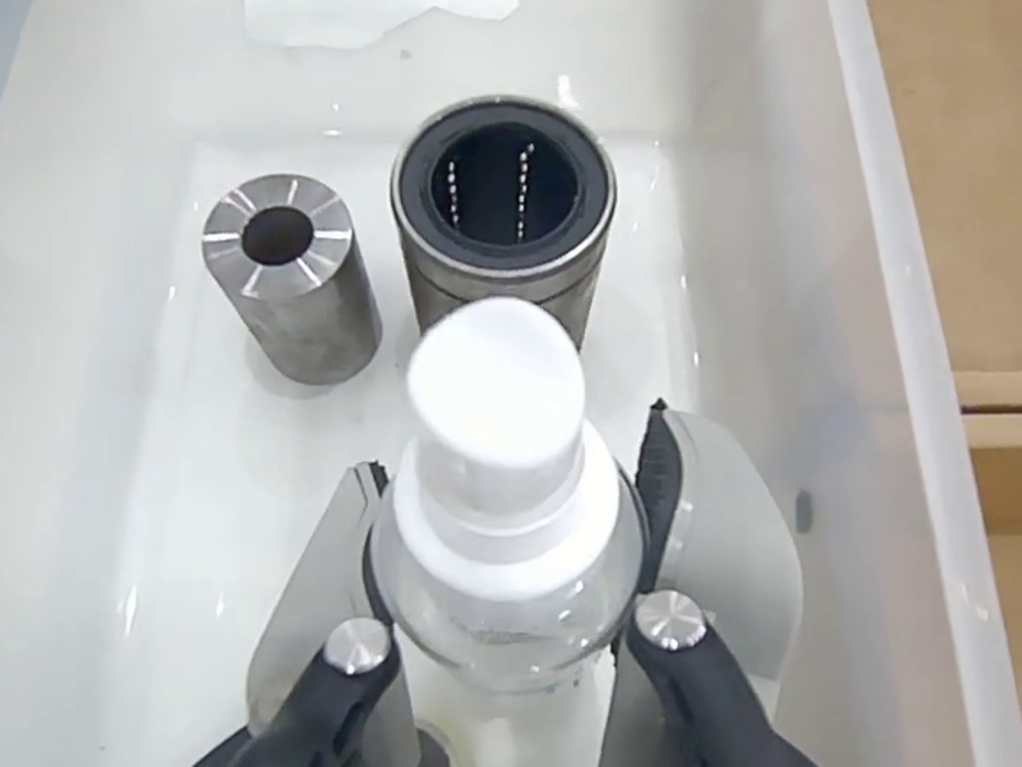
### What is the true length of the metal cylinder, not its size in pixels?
It comes to about 6.0 centimetres.

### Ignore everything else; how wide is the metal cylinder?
Around 3.6 centimetres, I'd say.

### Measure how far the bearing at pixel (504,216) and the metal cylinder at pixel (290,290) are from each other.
Looks like 6.0 centimetres.

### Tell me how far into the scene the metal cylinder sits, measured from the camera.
Around 17.2 centimetres.

